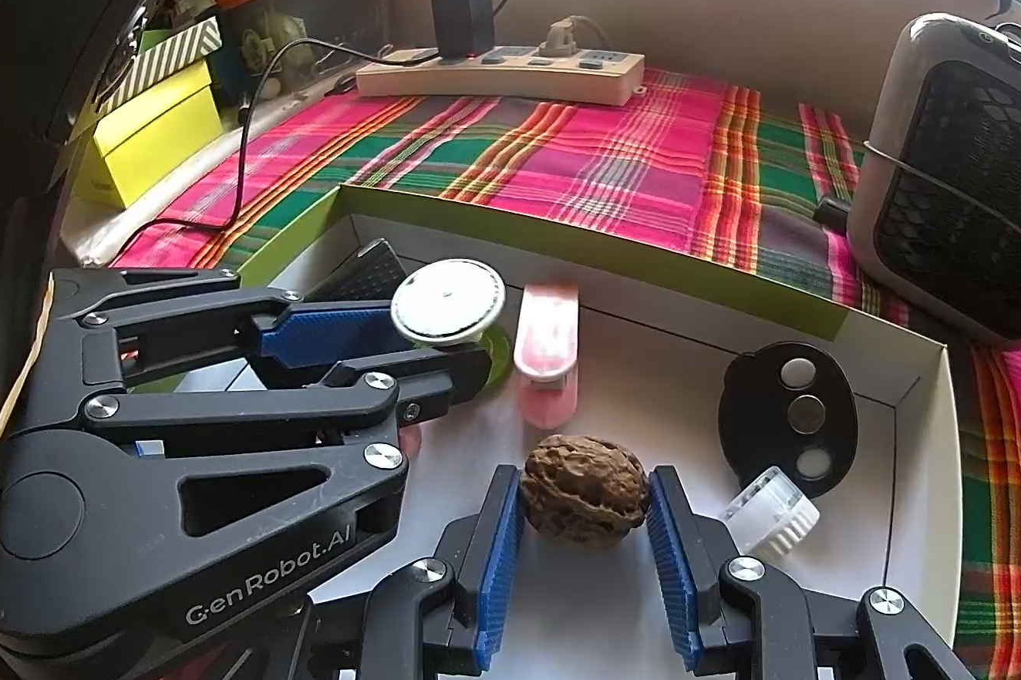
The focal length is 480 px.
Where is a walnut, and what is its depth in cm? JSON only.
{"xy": [581, 485], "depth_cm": 10.5}
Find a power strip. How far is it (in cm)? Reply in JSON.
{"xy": [594, 75], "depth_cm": 29.7}
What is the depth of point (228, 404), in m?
0.07
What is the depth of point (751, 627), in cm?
6.3
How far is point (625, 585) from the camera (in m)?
0.11
